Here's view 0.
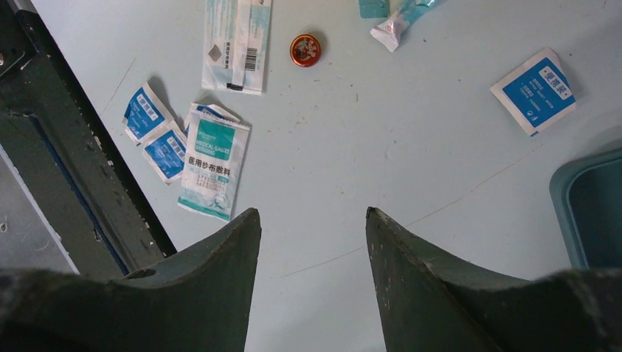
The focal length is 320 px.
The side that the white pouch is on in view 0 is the left.
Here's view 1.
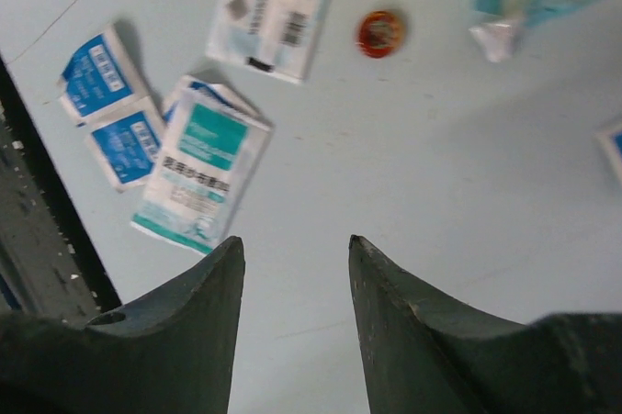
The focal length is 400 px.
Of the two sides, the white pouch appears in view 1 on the left.
